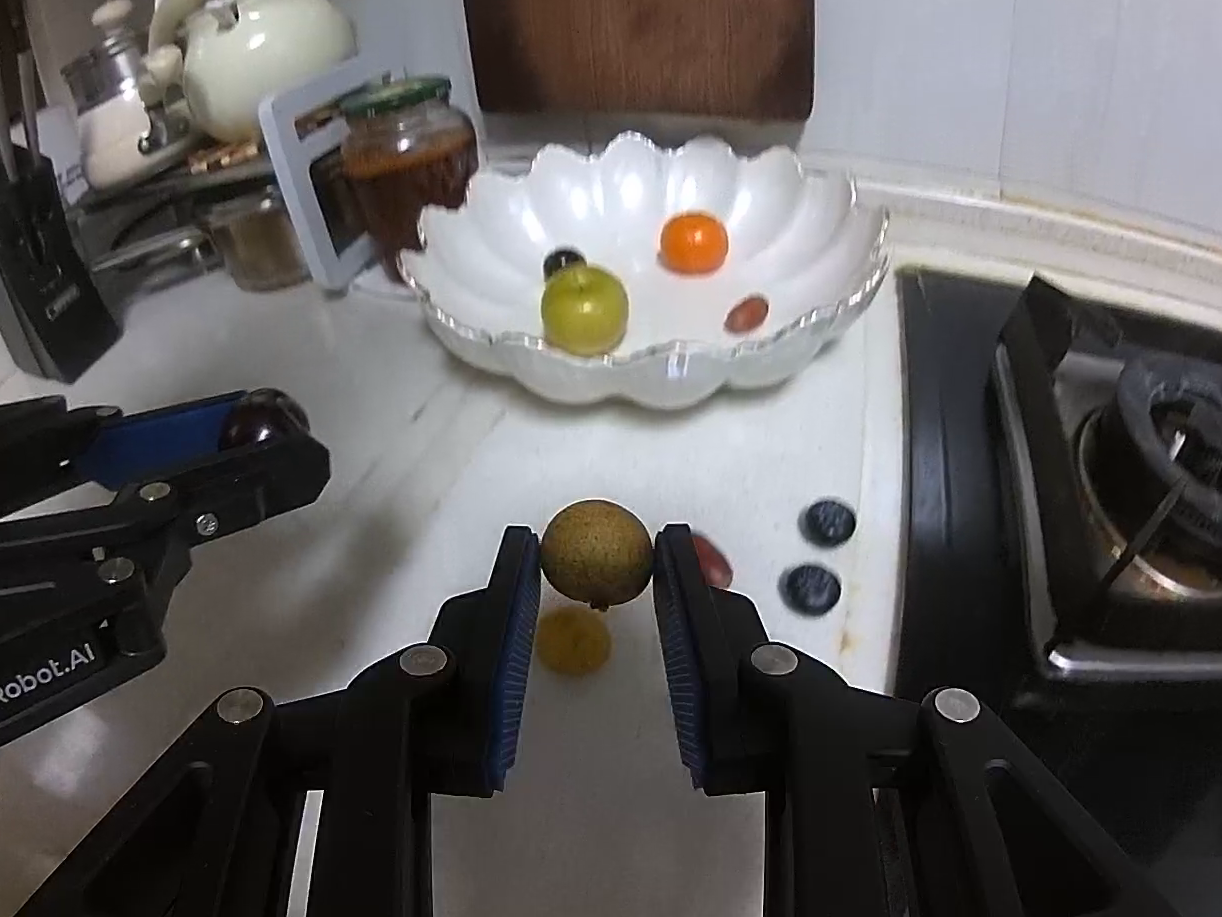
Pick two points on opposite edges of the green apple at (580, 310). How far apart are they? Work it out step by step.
Physical span ≈ 4.6 cm
Edge pixels: (541, 310), (628, 310)
Span in pixels = 628 - 541 = 87 px
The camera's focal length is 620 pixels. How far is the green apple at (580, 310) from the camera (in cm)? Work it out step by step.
Distance = focal length × physical span / span in pixels = 620 × 4.6 / 87 = 32.8 cm
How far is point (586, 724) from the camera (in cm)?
19.0
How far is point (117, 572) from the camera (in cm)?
7.3
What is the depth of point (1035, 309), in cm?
25.9
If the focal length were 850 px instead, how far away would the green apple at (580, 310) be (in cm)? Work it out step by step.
Distance = focal length × physical span / span in pixels = 850 × 4.6 / 87 = 44.9 cm
